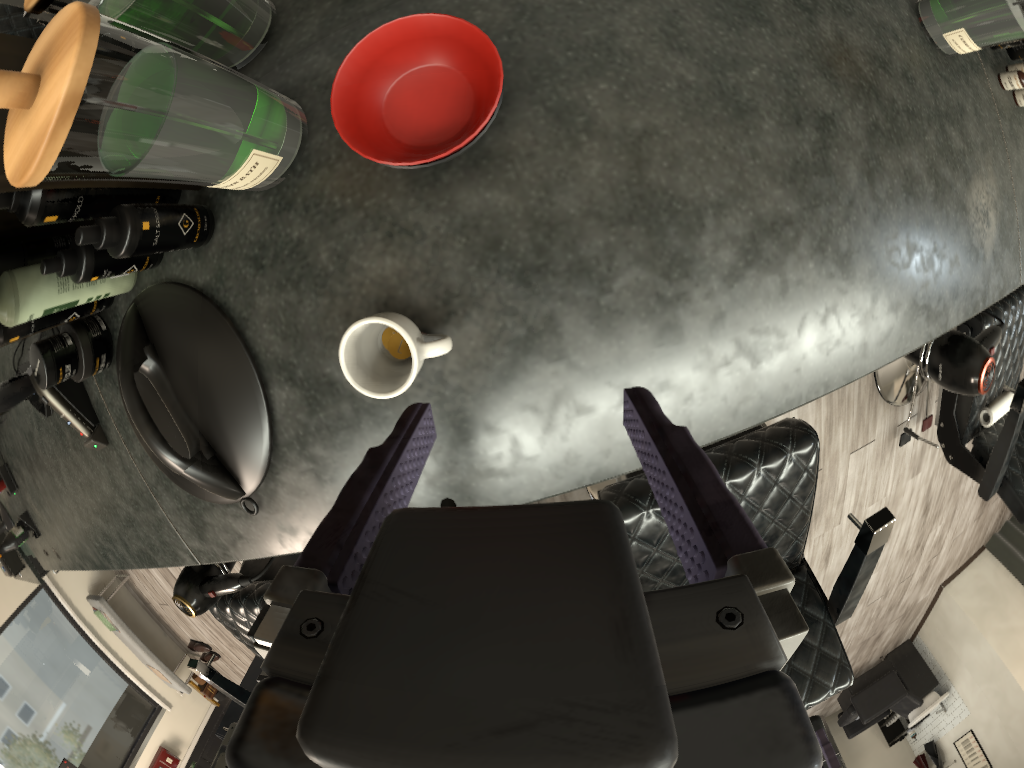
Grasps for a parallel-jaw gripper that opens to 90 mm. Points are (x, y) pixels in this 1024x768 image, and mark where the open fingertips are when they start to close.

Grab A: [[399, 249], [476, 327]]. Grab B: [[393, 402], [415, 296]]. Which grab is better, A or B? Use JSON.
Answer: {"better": "B", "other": "misses"}

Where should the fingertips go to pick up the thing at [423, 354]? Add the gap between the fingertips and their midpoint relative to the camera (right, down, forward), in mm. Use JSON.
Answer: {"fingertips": [[358, 306], [427, 384]], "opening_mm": 83, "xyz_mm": [-93, -30, 303]}

